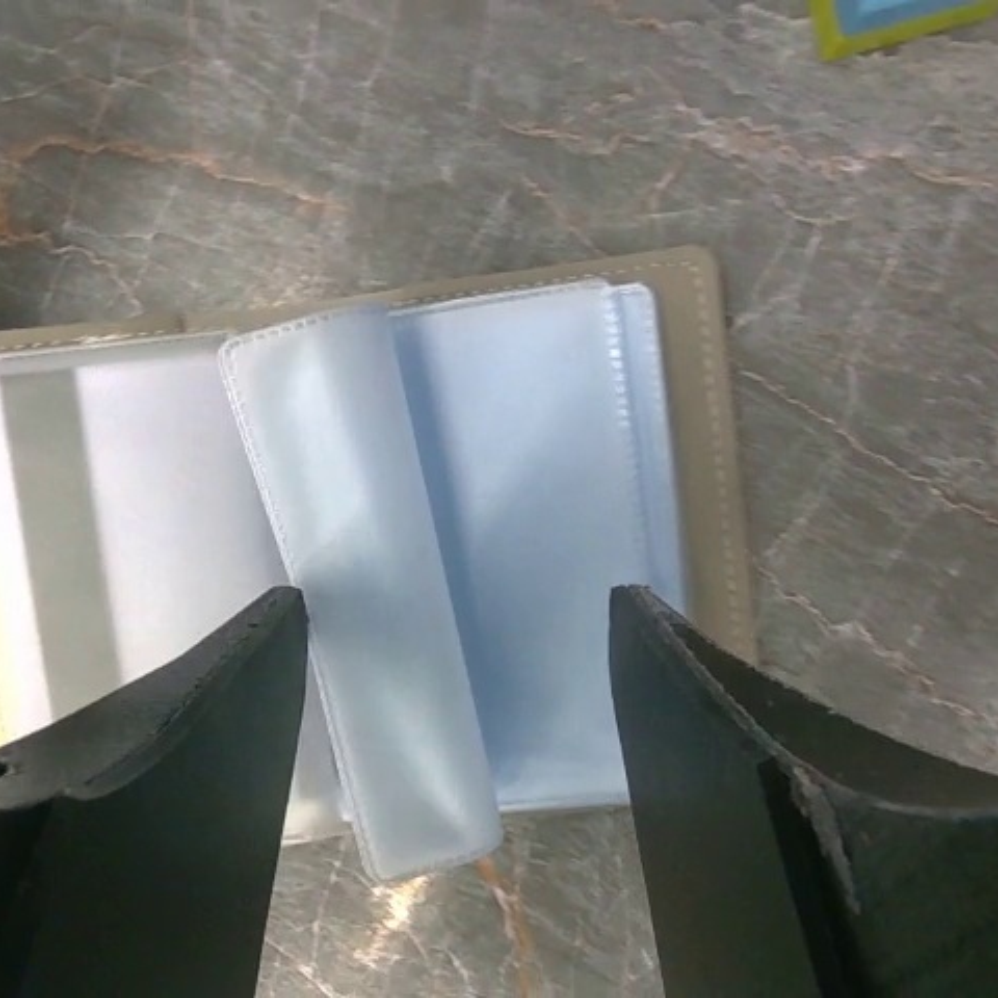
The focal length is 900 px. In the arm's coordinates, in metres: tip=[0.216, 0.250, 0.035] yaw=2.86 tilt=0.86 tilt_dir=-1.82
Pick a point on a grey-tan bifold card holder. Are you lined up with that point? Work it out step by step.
Grey-tan bifold card holder: pixel (441, 452)
Going straight down, the gripper lands at: (461, 598)
Gap right in the picture: about -0.004 m
Gap up in the picture: about 0.026 m
Picture right, in the arm's axes = (cos(yaw), sin(yaw)) = (cos(2.86), sin(2.86)) = (-0.961, 0.278)
Picture up, in the arm's axes = (-sin(yaw), cos(yaw)) = (-0.278, -0.961)
Move = gap right * picture right + gap up * picture up = -0.004 * (-0.961, 0.278) + 0.026 * (-0.278, -0.961) = (-0.003, -0.026) m
Target = tip + move = (0.216, 0.250) + (-0.003, -0.026) = (0.213, 0.224) m
Length of the move = sqrt((-0.003)^2 + (-0.026)^2) = 0.026 m
Lined up (within 0.02 m)? 0.026 >= 0.02, so no
